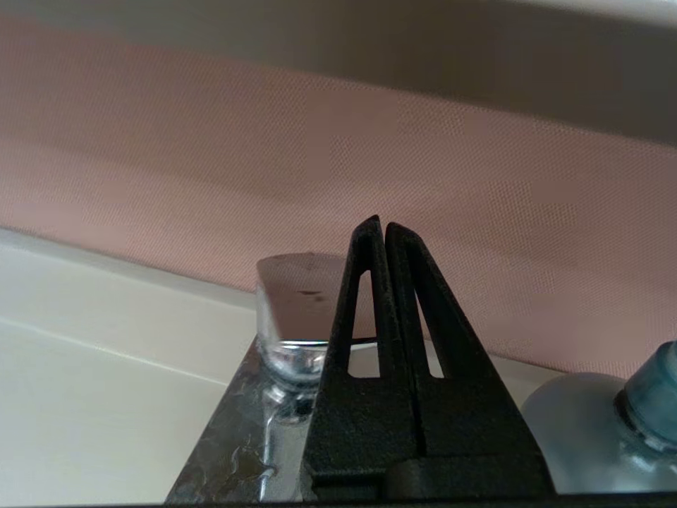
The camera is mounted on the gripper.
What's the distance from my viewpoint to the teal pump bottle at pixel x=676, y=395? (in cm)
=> 13.7
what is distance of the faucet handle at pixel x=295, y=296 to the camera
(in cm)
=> 17.2
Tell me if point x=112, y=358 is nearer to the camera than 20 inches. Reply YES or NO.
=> YES.
